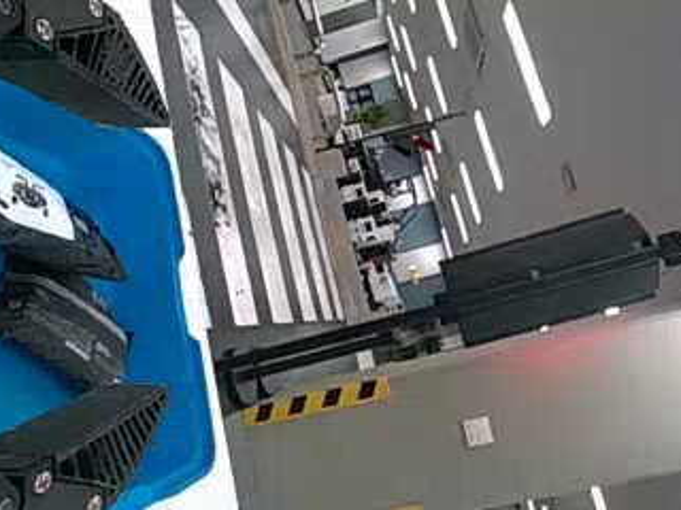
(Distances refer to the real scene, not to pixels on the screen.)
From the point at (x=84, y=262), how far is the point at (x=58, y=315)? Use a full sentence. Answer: In the real scene, the point at (x=84, y=262) and the point at (x=58, y=315) are separated by 4 cm, point to point.
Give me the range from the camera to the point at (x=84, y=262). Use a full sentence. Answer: The depth of the point at (x=84, y=262) is 34 cm.
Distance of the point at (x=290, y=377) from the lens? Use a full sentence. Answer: Relative to the camera, the point at (x=290, y=377) sits at a depth of 341 cm.
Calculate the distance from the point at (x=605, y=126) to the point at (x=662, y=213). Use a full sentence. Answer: As the crow flies, the point at (x=605, y=126) to the point at (x=662, y=213) is 82 cm.
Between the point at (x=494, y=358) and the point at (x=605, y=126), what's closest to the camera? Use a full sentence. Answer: Of the point at (x=605, y=126) and the point at (x=494, y=358), the one nearer the lens is the point at (x=494, y=358).
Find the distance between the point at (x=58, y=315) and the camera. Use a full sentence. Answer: Judging by eye, the point at (x=58, y=315) is 32 cm from the camera.
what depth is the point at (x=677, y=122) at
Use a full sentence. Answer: The photo places the point at (x=677, y=122) at a depth of 259 cm.
